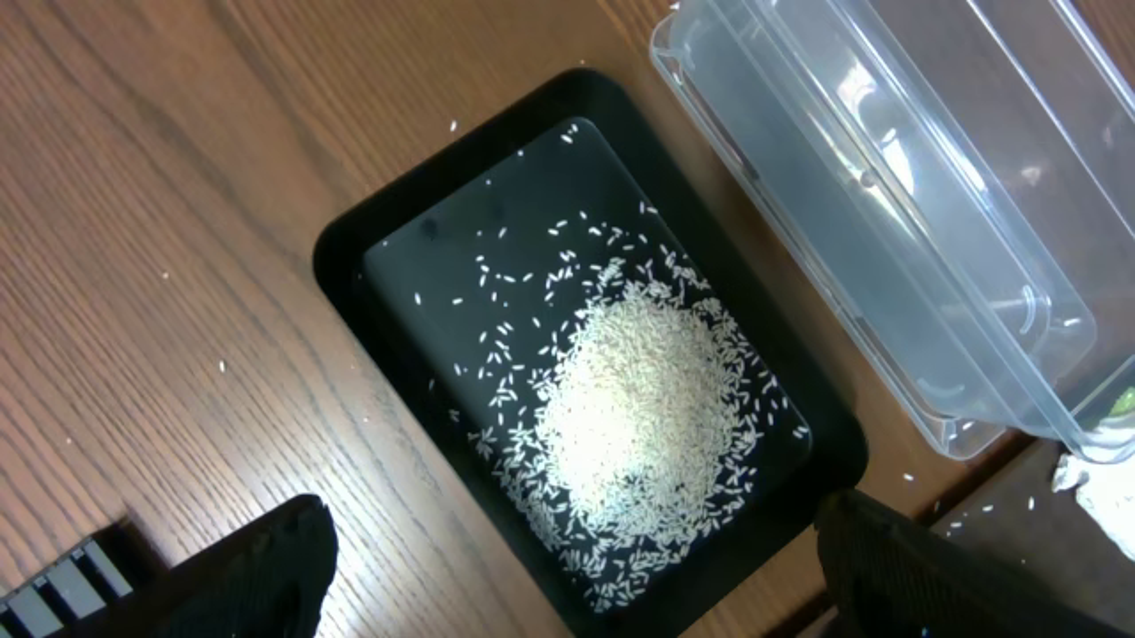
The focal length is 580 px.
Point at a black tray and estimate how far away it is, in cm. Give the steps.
Position in the image: (483, 188)
Edge pixels: (445, 151), (748, 575)
Apparent span = √((748 − 445)² + (575 − 151)²) = 521 px
Actual span ≈ 29.1 cm
Depth = focal length × actual span ÷ apparent span = 580 × 29.1 ÷ 521 = 32.4 cm
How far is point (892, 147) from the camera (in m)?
0.362
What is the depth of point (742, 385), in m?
0.342
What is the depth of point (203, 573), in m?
0.066
